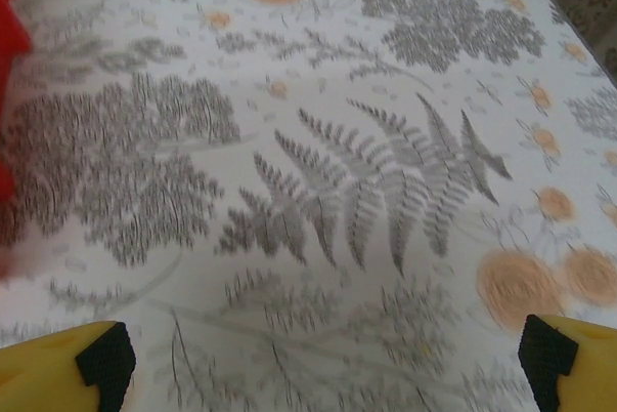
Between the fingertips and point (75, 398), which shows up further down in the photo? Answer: Point (75, 398)
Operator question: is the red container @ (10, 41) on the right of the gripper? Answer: No
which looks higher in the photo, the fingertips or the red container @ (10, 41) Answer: The red container @ (10, 41)
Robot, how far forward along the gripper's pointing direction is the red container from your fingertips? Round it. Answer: 15 centimeters
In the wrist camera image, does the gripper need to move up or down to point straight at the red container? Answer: Up
